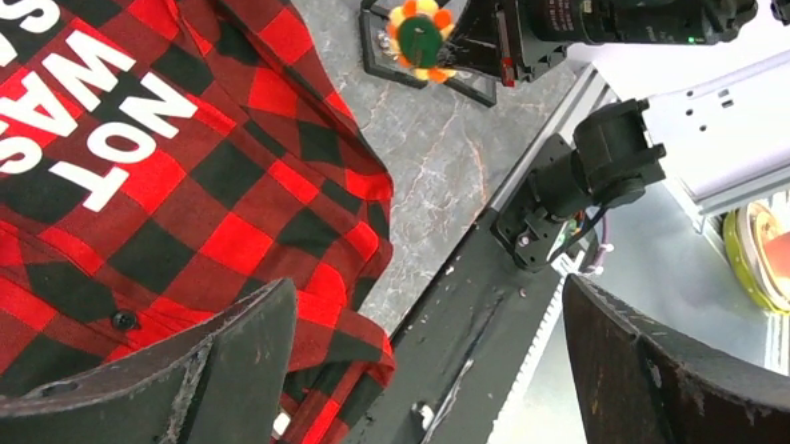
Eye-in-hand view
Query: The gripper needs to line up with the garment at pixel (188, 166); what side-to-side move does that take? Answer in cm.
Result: 16.3 cm to the left, roughly.
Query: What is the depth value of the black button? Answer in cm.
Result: The black button sits about 30.2 cm away.
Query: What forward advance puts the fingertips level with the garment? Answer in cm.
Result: 17.4 cm in the pointing direction.
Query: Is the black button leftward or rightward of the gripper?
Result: Left, no doubt.
